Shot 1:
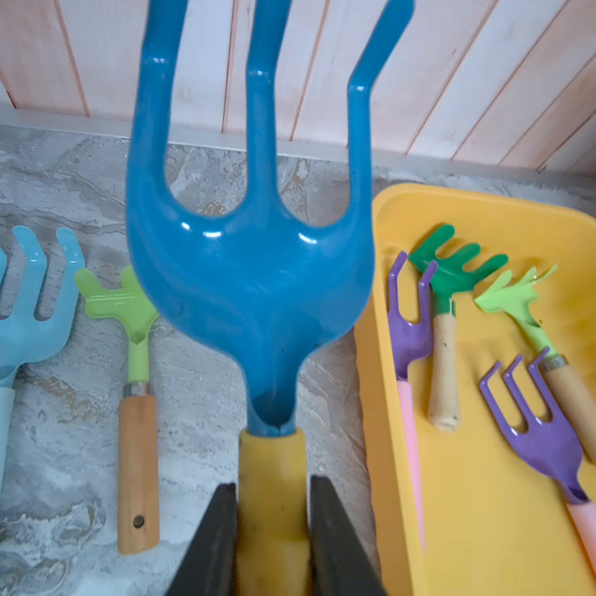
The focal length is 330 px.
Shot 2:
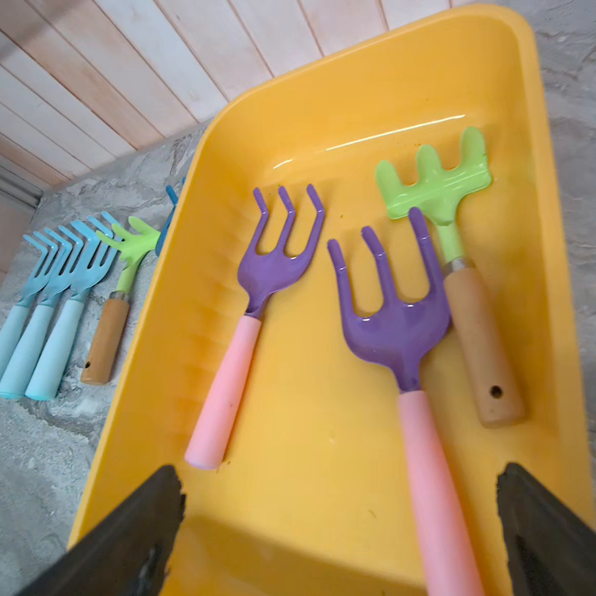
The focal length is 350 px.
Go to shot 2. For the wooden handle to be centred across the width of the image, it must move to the left.
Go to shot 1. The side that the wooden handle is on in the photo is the left.
